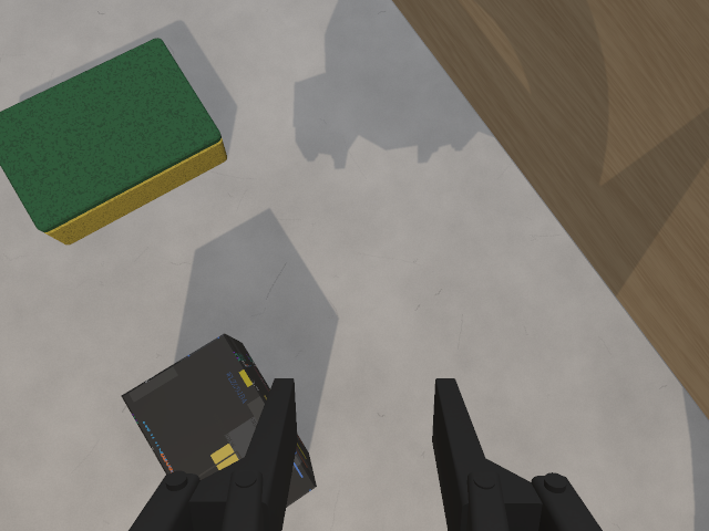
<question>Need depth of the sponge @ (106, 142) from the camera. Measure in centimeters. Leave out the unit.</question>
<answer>30.6</answer>
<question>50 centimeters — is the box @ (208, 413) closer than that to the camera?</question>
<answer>yes</answer>
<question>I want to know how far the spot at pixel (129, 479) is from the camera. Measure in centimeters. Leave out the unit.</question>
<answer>31.1</answer>
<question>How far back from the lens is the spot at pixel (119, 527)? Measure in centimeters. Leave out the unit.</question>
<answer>30.6</answer>
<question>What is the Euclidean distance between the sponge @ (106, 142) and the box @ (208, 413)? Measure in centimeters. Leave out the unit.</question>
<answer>16.9</answer>
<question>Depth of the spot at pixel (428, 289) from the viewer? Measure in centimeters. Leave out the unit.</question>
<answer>35.1</answer>
